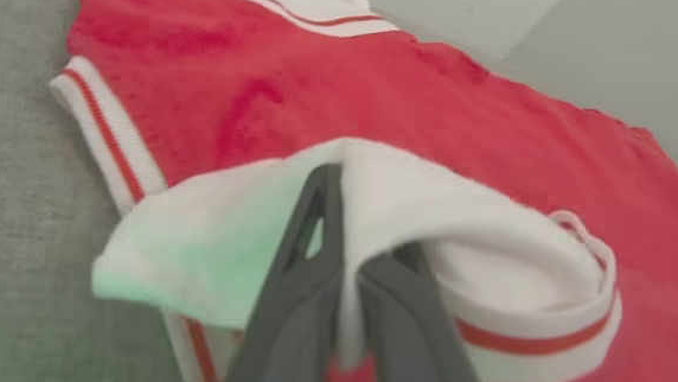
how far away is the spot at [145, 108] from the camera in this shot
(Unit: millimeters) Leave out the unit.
172
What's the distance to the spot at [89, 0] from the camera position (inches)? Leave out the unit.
7.4
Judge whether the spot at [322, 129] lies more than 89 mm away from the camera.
yes
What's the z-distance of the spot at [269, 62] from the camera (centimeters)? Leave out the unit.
21.0
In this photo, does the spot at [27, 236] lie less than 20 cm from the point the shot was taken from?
yes
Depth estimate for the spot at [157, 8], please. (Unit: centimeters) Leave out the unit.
20.0
